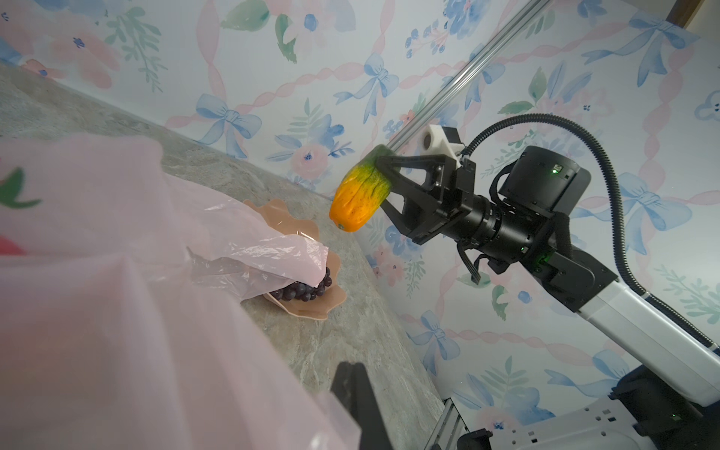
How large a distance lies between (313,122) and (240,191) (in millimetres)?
277

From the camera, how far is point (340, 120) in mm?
744

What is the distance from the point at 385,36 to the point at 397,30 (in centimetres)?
3.5

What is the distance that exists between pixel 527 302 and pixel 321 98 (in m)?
0.743

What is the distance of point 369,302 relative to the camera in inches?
27.98

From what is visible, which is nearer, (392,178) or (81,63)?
(392,178)

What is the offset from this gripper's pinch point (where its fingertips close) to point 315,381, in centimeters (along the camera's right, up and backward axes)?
(-6.5, -18.3, -31.6)

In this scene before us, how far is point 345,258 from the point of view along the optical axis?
764 millimetres

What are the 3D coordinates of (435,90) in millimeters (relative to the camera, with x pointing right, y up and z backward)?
(270, 432, -835)

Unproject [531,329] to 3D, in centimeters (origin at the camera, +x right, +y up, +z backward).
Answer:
(46.3, -24.6, -65.6)

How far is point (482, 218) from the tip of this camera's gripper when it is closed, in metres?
0.244

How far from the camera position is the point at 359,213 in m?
0.260

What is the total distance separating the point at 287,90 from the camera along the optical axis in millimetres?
597

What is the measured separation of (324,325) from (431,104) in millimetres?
750

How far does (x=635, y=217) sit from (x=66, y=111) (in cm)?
109.1

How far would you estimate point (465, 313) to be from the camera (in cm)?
74.7

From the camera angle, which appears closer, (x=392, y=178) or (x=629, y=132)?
(x=392, y=178)

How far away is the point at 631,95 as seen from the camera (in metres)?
0.607

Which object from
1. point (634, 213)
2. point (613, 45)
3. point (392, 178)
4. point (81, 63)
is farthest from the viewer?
point (613, 45)

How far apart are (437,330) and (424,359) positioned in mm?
98

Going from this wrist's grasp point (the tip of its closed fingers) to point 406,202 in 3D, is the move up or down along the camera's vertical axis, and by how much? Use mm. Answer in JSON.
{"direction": "up", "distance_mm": 82}

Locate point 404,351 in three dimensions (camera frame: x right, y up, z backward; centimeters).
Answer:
(13.7, -31.7, -69.7)

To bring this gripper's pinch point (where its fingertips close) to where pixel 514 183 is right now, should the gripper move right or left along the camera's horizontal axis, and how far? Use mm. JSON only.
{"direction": "right", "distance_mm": 184}

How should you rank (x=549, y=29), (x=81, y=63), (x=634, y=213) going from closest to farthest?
(x=81, y=63) < (x=634, y=213) < (x=549, y=29)

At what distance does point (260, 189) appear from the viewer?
633mm

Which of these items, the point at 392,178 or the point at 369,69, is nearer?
the point at 392,178

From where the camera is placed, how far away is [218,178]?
21.03 inches
